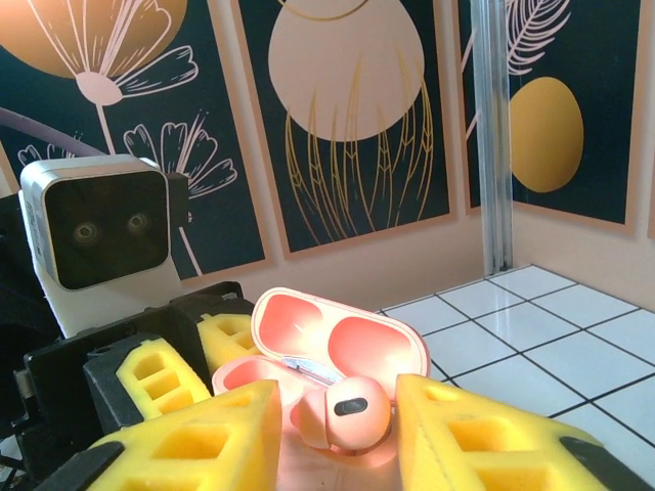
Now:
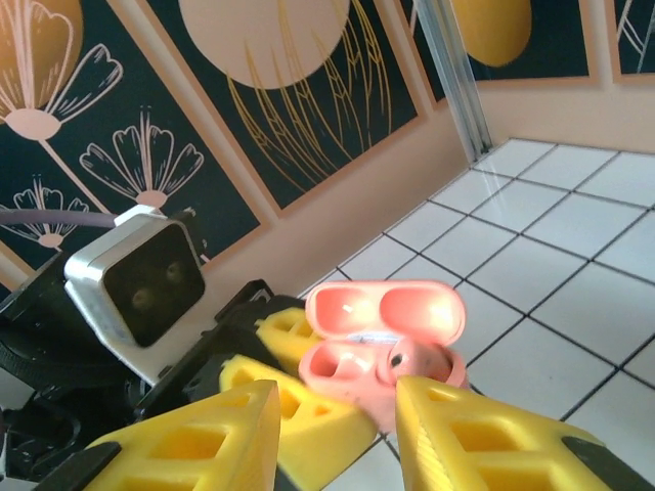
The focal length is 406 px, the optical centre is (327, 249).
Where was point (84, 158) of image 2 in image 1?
[129, 134]
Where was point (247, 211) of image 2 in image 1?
[257, 241]
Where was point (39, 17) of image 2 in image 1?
[147, 6]
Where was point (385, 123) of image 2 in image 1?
[416, 208]
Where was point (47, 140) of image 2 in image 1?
[103, 107]
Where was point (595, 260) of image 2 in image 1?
[594, 402]
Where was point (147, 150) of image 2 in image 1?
[188, 150]
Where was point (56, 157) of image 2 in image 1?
[105, 124]
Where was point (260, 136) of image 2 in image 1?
[296, 177]
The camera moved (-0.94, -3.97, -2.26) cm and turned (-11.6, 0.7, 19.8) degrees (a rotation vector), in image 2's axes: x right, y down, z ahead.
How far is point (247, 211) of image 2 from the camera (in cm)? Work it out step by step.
Match in image 1: (257, 241)
Lens distortion: small
Without the rotation = (257, 241) rotated by (11.6, -0.7, -19.8) degrees = (238, 185)
Disparity in y = 185 - 211 = -26 px
Pixels from centre = 185 - 249 = -64 px
Depth = (focal length * move down - pixels from centre * move ahead) / disparity = (406 * (-3.97) - (-64) * (-2.26)) / (-26) = (-1611.82 - 144.64) / (-26) = -1756.46 / (-26) = 67.6 cm
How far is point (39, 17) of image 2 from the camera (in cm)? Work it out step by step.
Match in image 1: (147, 6)
Lens distortion: small
Without the rotation = (147, 6) rotated by (11.6, -0.7, -19.8) degrees = (17, -29)
Disparity in y = -29 - 17 = -46 px
Pixels from centre = -29 - 249 = -278 px
Depth = (focal length * move down - pixels from centre * move ahead) / disparity = (406 * (-3.97) - (-278) * (-2.26)) / (-46) = (-1611.82 - 628.28) / (-46) = -2240.1 / (-46) = 48.7 cm
